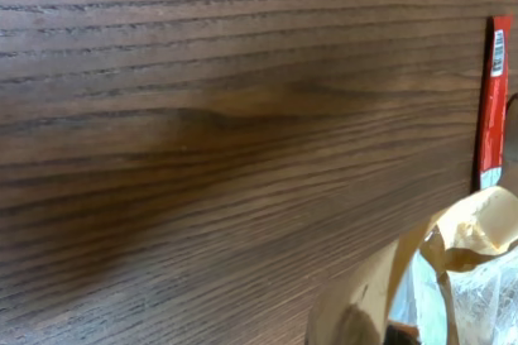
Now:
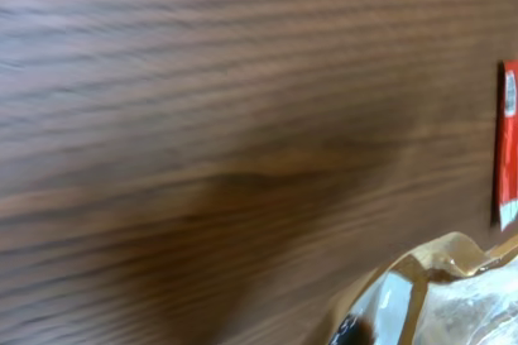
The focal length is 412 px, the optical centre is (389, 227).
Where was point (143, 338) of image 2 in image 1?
[76, 290]
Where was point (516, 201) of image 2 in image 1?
[497, 168]
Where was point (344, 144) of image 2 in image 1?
[315, 88]
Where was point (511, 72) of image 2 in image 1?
[500, 28]
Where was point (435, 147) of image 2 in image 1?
[416, 102]
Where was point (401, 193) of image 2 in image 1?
[377, 150]
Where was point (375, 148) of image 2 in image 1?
[350, 97]
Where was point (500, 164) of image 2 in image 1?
[484, 128]
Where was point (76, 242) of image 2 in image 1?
out of view
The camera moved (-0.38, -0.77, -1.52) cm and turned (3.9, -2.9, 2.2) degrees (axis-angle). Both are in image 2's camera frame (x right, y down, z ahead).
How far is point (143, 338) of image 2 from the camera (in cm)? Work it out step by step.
Match in image 1: (76, 290)
Lens distortion: too large to triangulate
Estimated depth ≈ 15.6 cm
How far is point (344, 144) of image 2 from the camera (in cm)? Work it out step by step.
Match in image 1: (315, 88)
Lens distortion: small
Without the rotation = (315, 88) rotated by (-3.9, 2.9, -2.2) degrees = (333, 122)
Parallax in y = 122 - 144 = -22 px
Pixels from centre = 122 - 227 = -105 px
Depth = (focal length × move down - pixels from centre × move ahead) / parallax = (412 × (-0.77) - (-105) × (-1.52)) / (-22) = (-317.24 - 159.6) / (-22) = -476.84 / (-22) = 21.7 cm
